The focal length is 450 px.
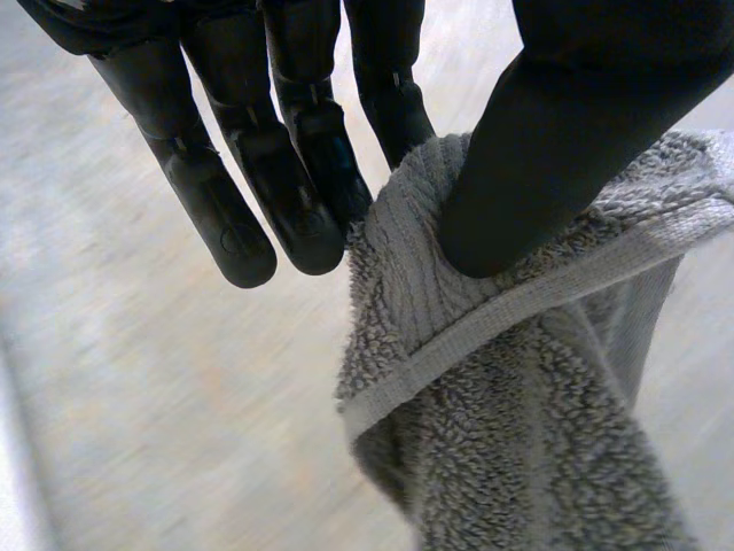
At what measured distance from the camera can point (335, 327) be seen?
56.0 cm

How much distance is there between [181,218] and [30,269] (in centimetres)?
21.4

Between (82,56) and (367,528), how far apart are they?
2.866 ft

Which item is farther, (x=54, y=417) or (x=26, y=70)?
(x=26, y=70)

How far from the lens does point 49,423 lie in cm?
52.7

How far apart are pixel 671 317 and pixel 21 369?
0.807m

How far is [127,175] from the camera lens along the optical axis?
670mm

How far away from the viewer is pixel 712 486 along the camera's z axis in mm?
471

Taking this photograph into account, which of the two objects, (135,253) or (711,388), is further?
(135,253)

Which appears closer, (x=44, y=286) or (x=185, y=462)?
(x=185, y=462)

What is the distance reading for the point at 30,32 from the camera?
31.83 inches

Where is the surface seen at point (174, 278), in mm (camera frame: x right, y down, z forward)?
(-257, -1, 597)

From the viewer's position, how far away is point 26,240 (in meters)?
0.631

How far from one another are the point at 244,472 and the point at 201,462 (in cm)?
5.2

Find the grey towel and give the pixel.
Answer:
(516, 392)

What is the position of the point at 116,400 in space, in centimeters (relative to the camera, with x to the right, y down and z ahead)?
(-30.1, 14.4, 53.5)

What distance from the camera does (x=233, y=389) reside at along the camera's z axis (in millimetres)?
534

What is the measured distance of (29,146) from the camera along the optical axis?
2.301ft
